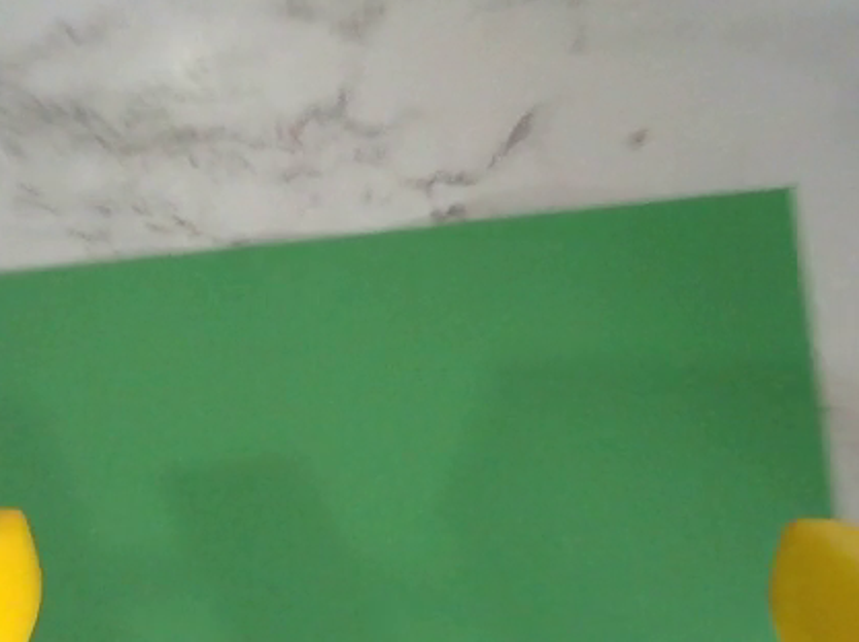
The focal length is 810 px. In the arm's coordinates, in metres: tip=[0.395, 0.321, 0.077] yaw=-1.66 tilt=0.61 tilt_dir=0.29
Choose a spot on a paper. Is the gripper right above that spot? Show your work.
Paper: at (450, 476)
Where the gripper would land: (495, 472)
Offset right in the image ≈ -0.009 m
Offset up in the image ≈ -0.001 m
Image right, in the arm's axes = (cos(yaw), sin(yaw)) = (cos(-1.66), sin(-1.66)) = (-0.089, -0.996)
Image up, in the arm's axes = (-sin(yaw), cos(yaw)) = (0.996, -0.089)
Move = offset right × image right + offset up × image up = -0.009 × (-0.089, -0.996) + (-0.001) × (0.996, -0.089) = (0.000, 0.009) m
New position = tip + move = (0.395, 0.321) + (0.000, 0.009) = (0.395, 0.330) m
Distance to move = √(0.000² + 0.009²) = 0.009 m
Lined up (within 0.02 m)? 0.009 < 0.02, so yes
